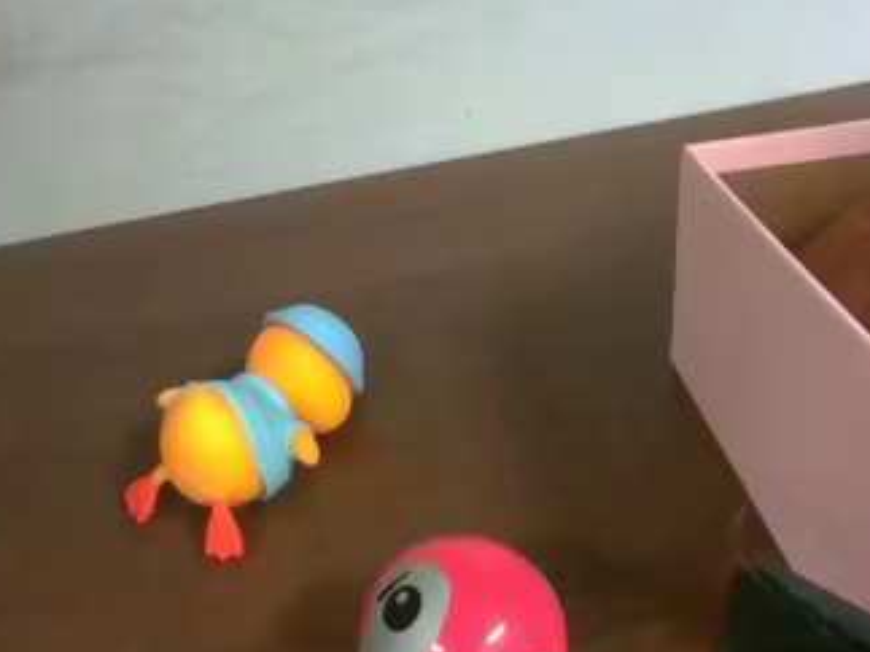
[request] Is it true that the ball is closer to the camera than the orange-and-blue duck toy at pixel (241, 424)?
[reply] yes
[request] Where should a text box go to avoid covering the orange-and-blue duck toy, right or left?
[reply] right
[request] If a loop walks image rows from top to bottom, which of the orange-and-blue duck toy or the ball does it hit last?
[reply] the ball
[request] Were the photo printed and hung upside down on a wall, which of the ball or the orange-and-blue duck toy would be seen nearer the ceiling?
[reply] the ball
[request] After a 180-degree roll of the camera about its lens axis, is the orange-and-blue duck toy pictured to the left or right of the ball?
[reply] right
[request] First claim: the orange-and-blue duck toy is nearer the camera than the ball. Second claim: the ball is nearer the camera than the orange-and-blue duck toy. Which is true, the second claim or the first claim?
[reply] the second claim
